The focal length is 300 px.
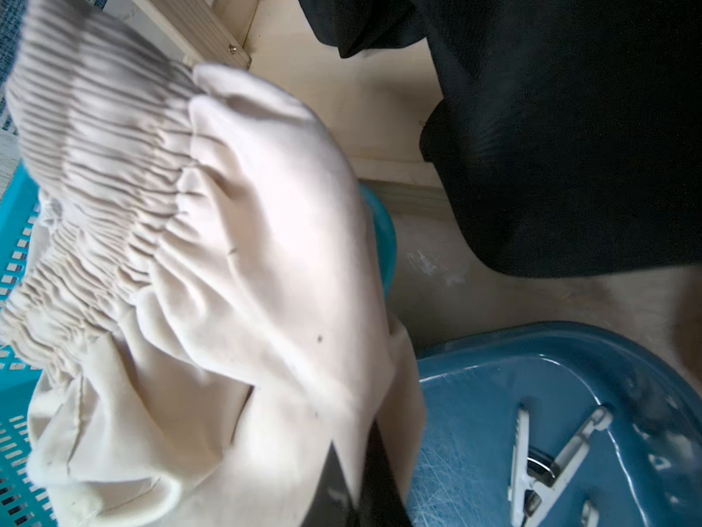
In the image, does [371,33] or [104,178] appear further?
[371,33]

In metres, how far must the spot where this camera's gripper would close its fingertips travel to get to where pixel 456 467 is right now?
0.133

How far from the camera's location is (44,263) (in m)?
0.121

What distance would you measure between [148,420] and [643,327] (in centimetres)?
25.8

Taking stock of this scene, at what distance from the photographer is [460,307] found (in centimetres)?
21.0

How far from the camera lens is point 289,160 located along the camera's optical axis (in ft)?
0.240

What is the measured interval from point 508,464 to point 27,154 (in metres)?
0.254

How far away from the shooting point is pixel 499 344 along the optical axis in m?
0.140

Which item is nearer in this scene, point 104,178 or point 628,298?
point 104,178

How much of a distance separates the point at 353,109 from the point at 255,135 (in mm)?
223

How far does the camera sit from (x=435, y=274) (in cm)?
22.1

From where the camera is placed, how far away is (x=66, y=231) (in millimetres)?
111

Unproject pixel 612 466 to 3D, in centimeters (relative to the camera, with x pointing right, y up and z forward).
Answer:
(14.4, -10.4, 16.1)

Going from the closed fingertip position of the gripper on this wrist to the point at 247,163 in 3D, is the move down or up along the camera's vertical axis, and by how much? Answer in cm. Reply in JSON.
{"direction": "up", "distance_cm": 7.5}

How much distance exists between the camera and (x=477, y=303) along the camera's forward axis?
207 mm

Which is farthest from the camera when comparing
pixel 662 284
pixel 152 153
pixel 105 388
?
pixel 662 284

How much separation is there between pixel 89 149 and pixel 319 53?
0.908 ft

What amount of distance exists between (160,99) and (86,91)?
0.060ft

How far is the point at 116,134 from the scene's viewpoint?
8.6 centimetres

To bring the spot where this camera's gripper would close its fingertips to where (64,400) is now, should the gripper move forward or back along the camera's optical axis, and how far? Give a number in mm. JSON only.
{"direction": "forward", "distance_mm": 28}

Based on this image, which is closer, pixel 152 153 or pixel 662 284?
pixel 152 153

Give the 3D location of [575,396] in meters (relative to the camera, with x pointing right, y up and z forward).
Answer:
(0.133, -0.073, 0.172)

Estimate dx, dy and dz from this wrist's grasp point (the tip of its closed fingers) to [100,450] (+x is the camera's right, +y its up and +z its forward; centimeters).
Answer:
(-9.7, -1.6, 1.9)

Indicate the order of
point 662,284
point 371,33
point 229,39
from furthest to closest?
point 229,39
point 371,33
point 662,284

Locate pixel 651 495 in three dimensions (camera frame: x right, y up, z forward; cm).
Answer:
(15.4, -11.0, 14.9)

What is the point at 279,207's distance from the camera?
0.078 meters

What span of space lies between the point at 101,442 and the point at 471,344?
0.158 m
